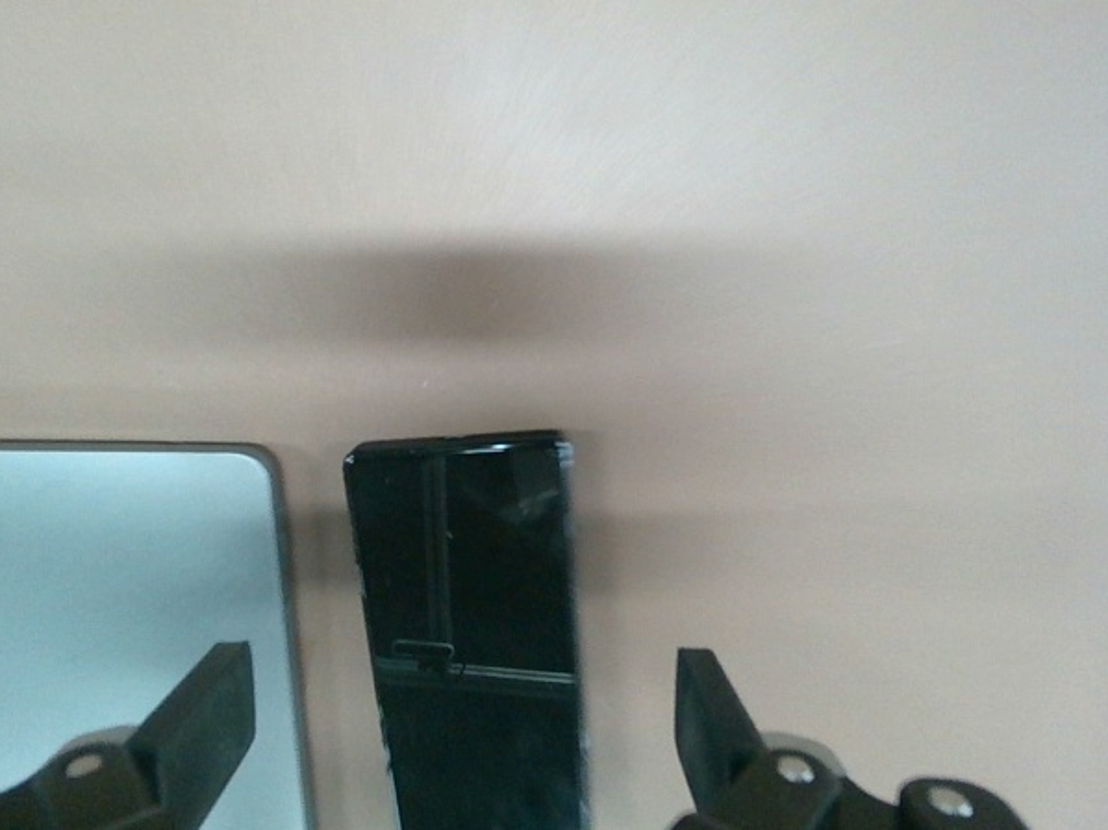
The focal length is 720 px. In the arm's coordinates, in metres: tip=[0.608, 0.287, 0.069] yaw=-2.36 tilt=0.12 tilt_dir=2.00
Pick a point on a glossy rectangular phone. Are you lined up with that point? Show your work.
Glossy rectangular phone: at (464, 528)
Where the gripper would land: (490, 554)
Gap right in the picture: about -0.009 m
Gap up in the picture: about 0.008 m
Picture right, in the arm's axes = (cos(yaw), sin(yaw)) = (cos(-2.36), sin(-2.36)) = (-0.710, -0.704)
Picture up, in the arm's axes = (-sin(yaw), cos(yaw)) = (0.704, -0.710)
Move = gap right * picture right + gap up * picture up = -0.009 * (-0.710, -0.704) + 0.008 * (0.704, -0.710) = (0.012, 0.001) m
New position = tip + move = (0.608, 0.287) + (0.012, 0.001) = (0.620, 0.288) m
Length of the move = sqrt(0.012^2 + 0.001^2) = 0.012 m
Lined up (within 0.02 m)? 0.012 < 0.02, so yes
